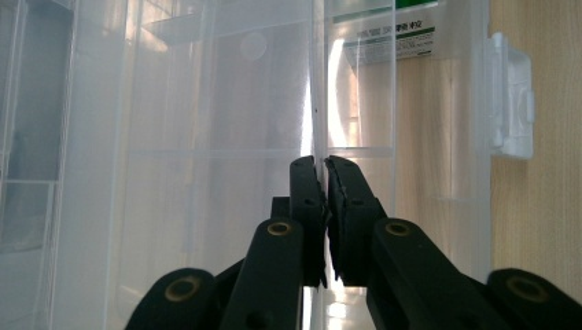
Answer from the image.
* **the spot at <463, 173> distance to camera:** 9.6 in
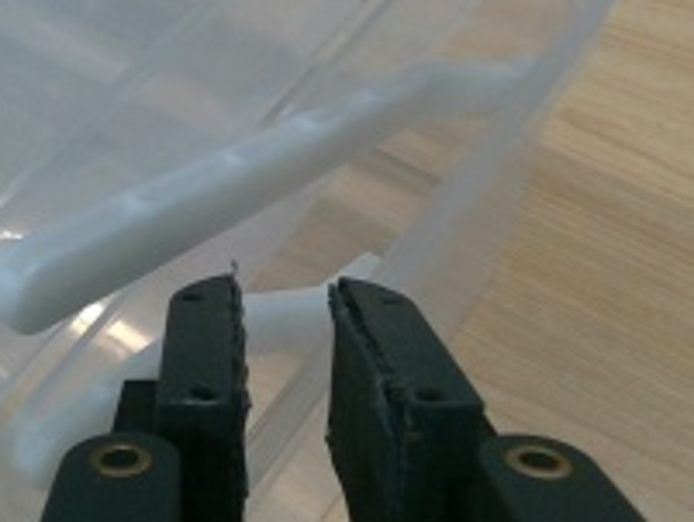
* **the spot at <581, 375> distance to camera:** 8.6 in
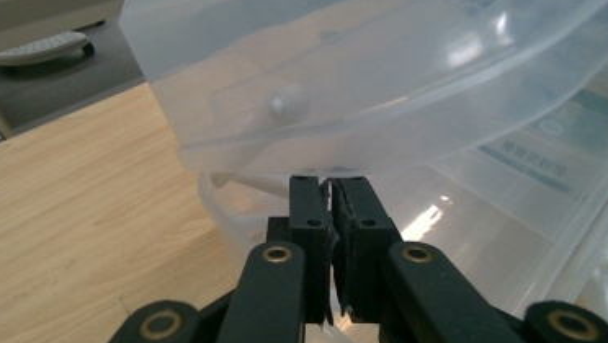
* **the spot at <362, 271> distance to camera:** 3.2 in
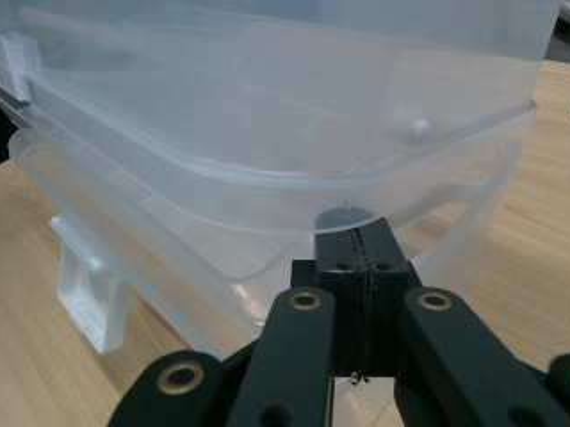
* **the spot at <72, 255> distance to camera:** 9.6 in
